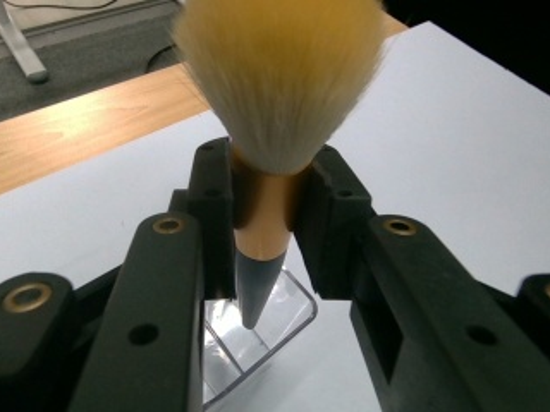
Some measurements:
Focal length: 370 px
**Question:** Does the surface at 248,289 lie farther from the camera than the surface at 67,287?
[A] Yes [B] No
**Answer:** A

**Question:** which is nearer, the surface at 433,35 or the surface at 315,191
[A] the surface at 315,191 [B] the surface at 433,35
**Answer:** A

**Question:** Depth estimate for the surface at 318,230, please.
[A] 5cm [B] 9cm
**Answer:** B

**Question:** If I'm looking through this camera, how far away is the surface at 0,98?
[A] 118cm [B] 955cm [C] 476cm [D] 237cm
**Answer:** A

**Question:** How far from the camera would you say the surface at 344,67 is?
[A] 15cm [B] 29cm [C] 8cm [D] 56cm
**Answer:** C

